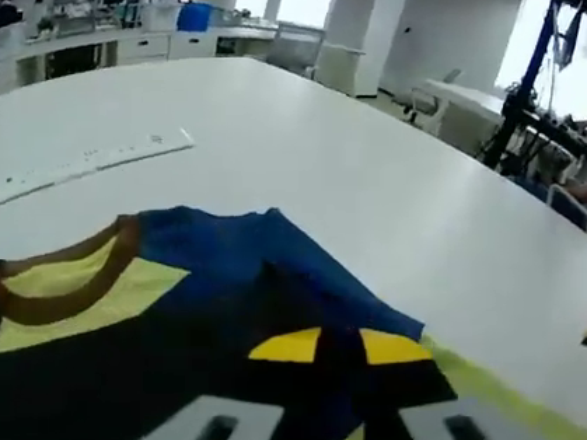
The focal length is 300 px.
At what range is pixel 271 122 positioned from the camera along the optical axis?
428mm

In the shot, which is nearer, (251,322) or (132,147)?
(251,322)

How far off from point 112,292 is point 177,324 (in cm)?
5.0

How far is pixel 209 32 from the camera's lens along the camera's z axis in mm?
1926

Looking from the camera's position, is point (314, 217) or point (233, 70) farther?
point (233, 70)

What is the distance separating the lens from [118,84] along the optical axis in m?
0.505

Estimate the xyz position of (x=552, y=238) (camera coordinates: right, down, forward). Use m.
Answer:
(0.362, 0.032, 0.298)

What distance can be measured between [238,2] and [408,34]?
426.9 centimetres

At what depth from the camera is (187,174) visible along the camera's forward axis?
279mm

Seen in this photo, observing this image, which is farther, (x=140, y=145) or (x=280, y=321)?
(x=140, y=145)

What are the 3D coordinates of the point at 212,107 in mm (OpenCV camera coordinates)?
(-137, -180, 446)

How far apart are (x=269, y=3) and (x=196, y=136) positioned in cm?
671.3

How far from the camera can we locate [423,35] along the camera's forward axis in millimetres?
3800

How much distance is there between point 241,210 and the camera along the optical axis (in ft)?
0.812

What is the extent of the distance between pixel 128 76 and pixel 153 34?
62.77 inches

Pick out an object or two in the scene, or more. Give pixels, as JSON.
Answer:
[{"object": "white power strip", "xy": [79, 163]}]

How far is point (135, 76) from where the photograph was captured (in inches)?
22.40

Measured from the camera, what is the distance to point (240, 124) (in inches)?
15.92
